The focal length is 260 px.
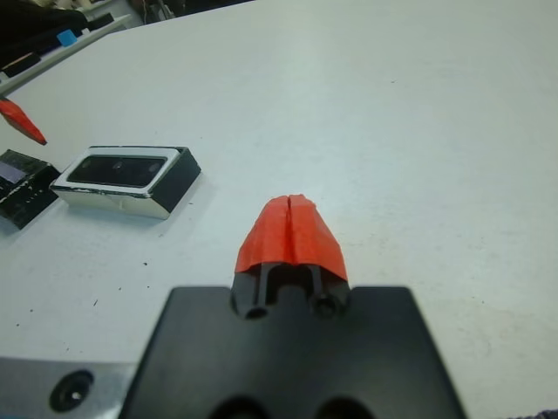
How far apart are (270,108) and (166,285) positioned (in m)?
0.18

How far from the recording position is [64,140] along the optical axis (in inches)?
11.77

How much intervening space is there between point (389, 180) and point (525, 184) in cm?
6.5

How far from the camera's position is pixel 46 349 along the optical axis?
12.6 centimetres

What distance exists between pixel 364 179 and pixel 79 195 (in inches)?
7.74

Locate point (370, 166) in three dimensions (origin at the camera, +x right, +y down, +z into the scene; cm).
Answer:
(5.2, -3.7, 16.2)

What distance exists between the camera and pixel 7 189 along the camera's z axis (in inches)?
7.80

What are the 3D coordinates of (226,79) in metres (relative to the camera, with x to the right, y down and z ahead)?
(-0.071, -0.170, 0.302)

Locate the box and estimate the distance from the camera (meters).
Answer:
(131, 179), 0.171 meters

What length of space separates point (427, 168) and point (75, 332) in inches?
8.20

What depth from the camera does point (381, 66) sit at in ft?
0.80

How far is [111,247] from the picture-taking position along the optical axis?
0.17m

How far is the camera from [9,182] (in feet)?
0.67

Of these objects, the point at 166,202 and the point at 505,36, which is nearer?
the point at 166,202

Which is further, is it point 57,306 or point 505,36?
point 505,36

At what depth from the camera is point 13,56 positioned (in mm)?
560

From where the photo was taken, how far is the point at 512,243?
0.366 ft

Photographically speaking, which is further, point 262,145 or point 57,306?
point 262,145
